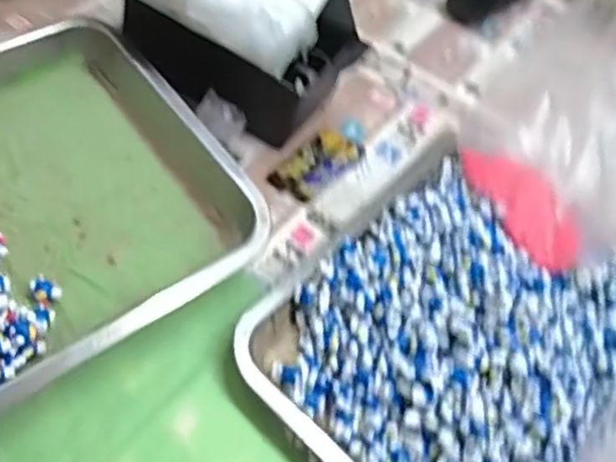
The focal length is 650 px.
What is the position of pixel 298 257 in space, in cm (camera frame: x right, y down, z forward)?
(-1.0, 1.8, 49.8)

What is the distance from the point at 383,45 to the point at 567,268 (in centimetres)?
28.6

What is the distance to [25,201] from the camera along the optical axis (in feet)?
1.471

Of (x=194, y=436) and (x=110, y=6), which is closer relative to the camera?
(x=194, y=436)

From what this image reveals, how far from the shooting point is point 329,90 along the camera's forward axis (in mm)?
593

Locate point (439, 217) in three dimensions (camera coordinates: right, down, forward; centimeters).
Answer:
(8.8, -1.3, 50.7)

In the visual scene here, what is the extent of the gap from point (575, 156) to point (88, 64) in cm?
37.1

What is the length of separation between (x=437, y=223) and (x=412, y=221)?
0.054ft

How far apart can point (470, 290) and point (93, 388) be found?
0.249 meters

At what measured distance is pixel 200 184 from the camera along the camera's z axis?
50.1cm

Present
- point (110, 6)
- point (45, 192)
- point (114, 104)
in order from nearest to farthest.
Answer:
point (45, 192)
point (114, 104)
point (110, 6)

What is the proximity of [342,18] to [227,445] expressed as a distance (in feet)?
1.168

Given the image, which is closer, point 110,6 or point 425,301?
point 425,301

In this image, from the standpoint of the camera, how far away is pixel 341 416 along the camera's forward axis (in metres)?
0.424

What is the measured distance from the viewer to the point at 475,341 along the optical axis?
0.446 metres

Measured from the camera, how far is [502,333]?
17.83 inches

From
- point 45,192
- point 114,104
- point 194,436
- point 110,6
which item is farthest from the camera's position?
point 110,6

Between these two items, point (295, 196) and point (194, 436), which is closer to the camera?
point (194, 436)

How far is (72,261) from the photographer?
442 millimetres

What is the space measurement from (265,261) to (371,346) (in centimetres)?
9.5

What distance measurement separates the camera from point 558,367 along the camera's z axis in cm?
45.2

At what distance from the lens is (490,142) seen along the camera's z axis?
0.563m

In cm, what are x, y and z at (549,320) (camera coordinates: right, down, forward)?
(14.0, 5.1, 46.3)
